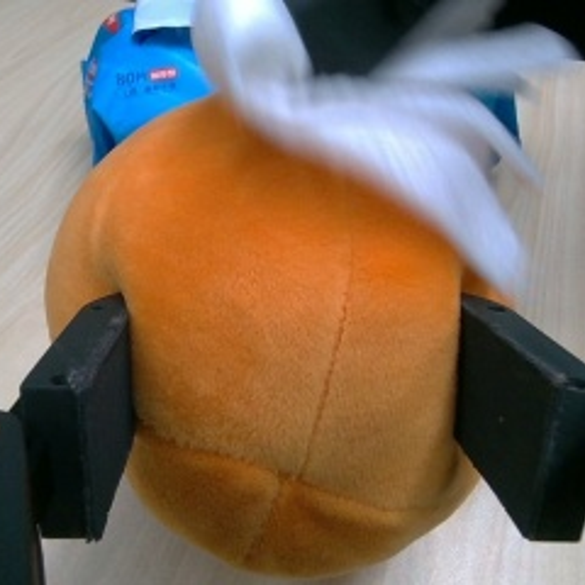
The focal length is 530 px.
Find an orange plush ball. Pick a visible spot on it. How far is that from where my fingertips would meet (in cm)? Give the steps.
Where the fingertips would meet: at (288, 327), depth ~ 11.4 cm
Orange plush ball: at (291, 286), depth ~ 7.9 cm
Forward = object depth - fingertip depth = 7.9 - 11.4 = -3.5 cm
Right of the fingertips ~ -0.3 cm
Down from the fingertips ~ -0.8 cm
Total distance = sqrt(forward**2 + right**2 + down**2) = sqrt((-3.5)**2 + (-0.3)**2 + (-0.8)**2) = 3.6 cm
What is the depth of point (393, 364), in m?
0.078
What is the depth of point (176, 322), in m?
0.082
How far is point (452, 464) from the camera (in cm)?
8.9
